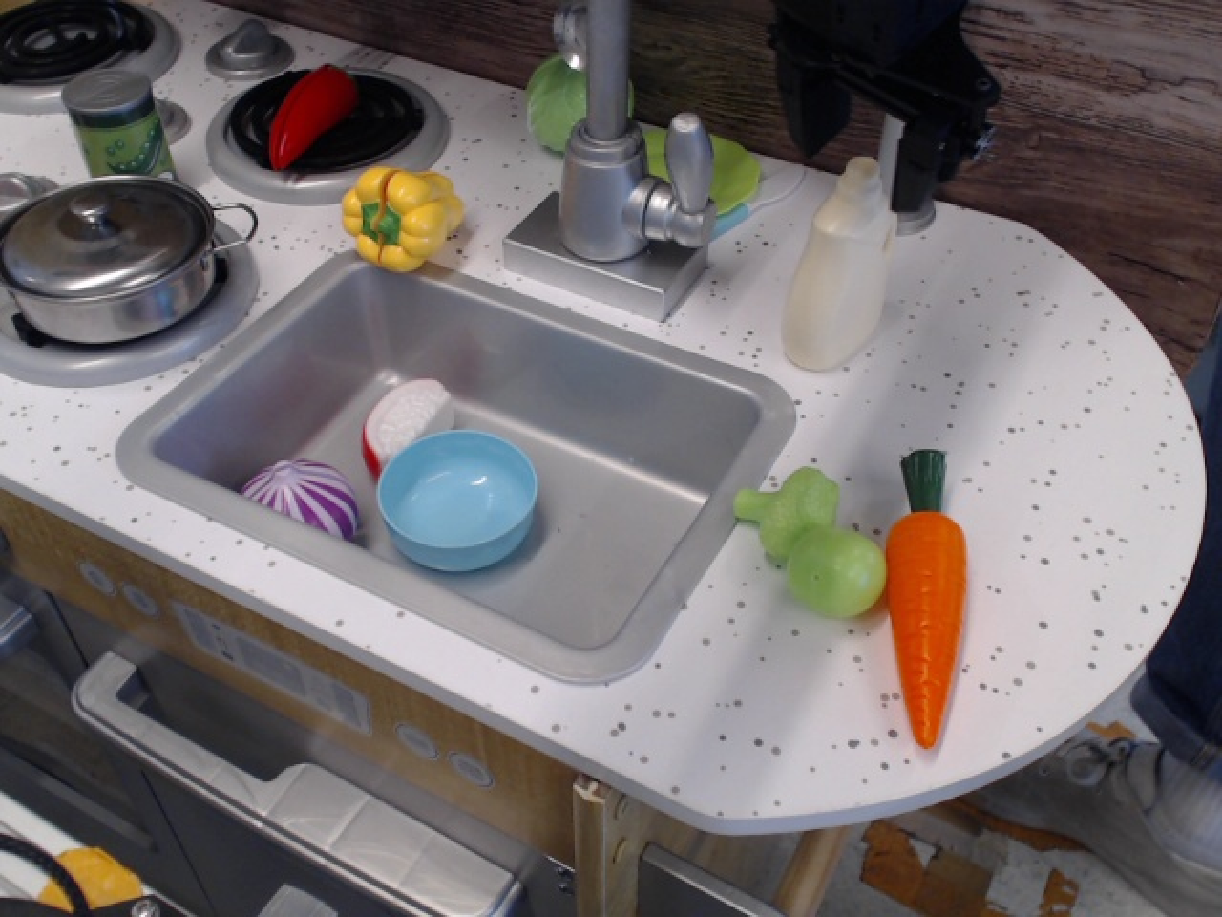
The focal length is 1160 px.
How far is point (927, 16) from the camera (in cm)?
40.8
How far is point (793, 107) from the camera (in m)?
0.467
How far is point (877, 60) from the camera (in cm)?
41.2
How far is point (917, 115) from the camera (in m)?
0.423
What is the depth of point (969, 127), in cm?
41.3
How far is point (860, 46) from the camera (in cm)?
41.4
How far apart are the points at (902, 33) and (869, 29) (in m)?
0.011
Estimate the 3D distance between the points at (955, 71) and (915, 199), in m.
0.055
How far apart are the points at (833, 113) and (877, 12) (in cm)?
8.9
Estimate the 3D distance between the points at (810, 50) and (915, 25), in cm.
5.1
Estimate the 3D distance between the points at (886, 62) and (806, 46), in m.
0.046
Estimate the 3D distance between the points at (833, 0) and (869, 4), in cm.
1.7
